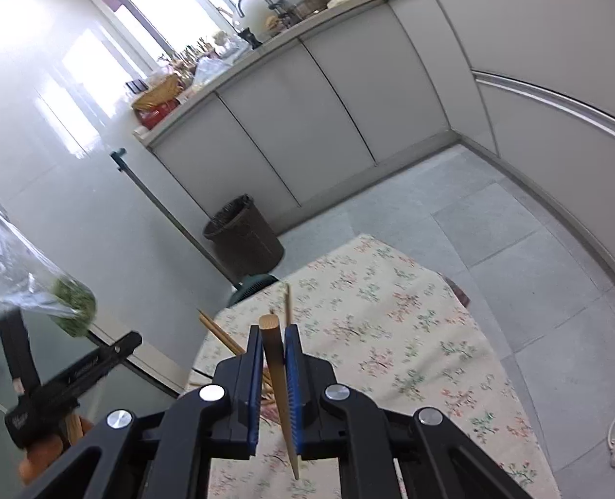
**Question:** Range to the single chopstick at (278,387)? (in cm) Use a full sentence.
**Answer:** The image puts the single chopstick at (278,387) at a depth of 12.1 centimetres.

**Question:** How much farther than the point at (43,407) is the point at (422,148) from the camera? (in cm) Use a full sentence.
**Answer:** The front-to-back separation from the point at (43,407) back to the point at (422,148) is 111.1 centimetres.

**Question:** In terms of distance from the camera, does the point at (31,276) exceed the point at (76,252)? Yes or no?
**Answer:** No

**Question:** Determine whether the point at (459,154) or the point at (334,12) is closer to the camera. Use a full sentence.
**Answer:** Between the point at (334,12) and the point at (459,154), the nearer to the camera turns out to be the point at (334,12).

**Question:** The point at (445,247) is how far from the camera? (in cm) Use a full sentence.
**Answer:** Relative to the camera, the point at (445,247) sits at a depth of 88.0 centimetres.

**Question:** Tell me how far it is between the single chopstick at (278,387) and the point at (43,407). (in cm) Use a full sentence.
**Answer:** distance from the single chopstick at (278,387) to the point at (43,407) is roughly 21.0 centimetres

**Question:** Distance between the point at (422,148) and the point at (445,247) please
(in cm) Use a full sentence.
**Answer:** From the point at (422,148) to the point at (445,247) it is 59.4 centimetres.

